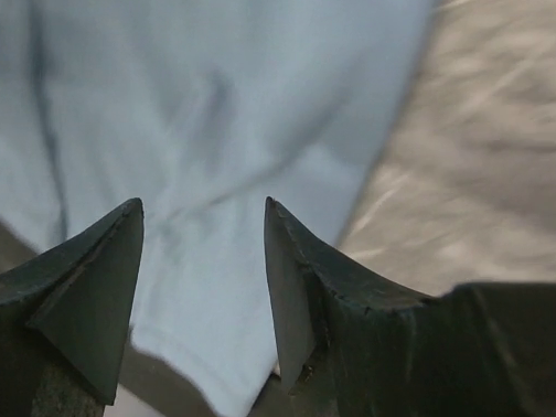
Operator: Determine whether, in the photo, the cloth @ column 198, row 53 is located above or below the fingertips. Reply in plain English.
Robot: The cloth @ column 198, row 53 appears above the fingertips in the photo.
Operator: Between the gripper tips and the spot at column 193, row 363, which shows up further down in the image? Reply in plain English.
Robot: The spot at column 193, row 363 is further down in the image.
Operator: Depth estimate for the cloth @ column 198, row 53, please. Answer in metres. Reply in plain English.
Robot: The cloth lies at roughly 0.202 meters from the camera.
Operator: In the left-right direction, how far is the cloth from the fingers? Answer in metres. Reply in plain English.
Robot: The lateral offset of the cloth from the gripper fingertips is 0.004 meters to the left.
